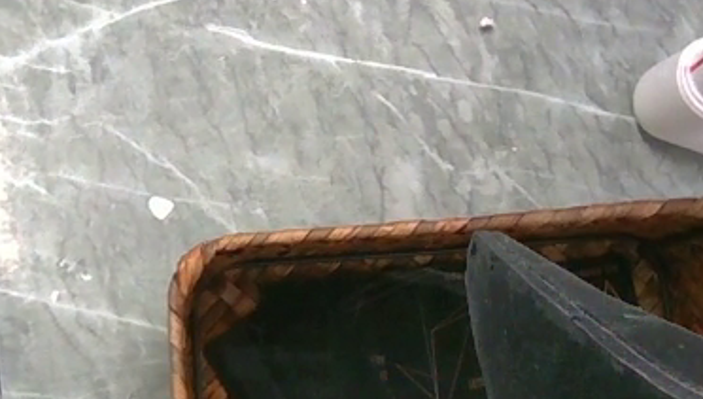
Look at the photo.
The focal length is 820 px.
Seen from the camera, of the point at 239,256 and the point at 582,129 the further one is the point at 582,129.
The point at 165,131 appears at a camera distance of 33.7 cm.
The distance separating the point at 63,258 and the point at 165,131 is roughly 6.7 cm.
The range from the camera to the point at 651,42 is 36.9 cm.
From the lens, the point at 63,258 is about 32.3 cm away.
